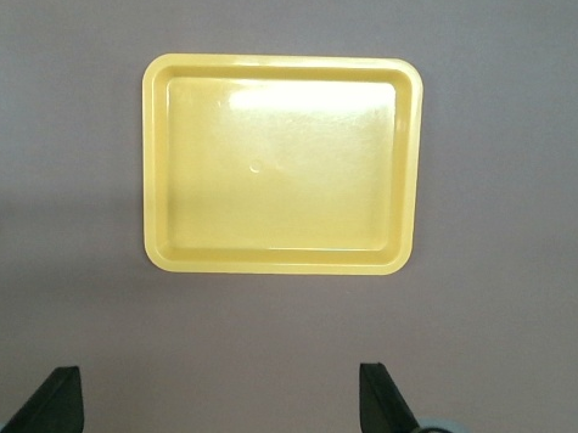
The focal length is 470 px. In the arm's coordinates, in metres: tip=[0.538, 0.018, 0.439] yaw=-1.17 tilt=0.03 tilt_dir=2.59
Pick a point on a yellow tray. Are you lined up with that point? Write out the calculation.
Yellow tray: at (280, 159)
Where the gripper would land: (248, 202)
Error right in the picture ≈ 0.041 m
Error up in the picture ≈ 0.054 m
Picture right, in the arm's axes = (cos(yaw), sin(yaw)) = (cos(-1.17), sin(-1.17)) = (0.390, -0.921)
Picture up, in the arm's axes = (-sin(yaw), cos(yaw)) = (0.921, 0.390)
Move = error right · picture right + error up · picture up = 0.041 · (0.390, -0.921) + 0.054 · (0.921, 0.390) = (0.066, -0.017) m
Target = tip + move = (0.538, 0.018) + (0.066, -0.017) = (0.604, 0.001) m
Distance to move = √(0.066² + (-0.017)²) = 0.068 m
Lined up (within 0.02 m)? 0.068 ≥ 0.02, so no
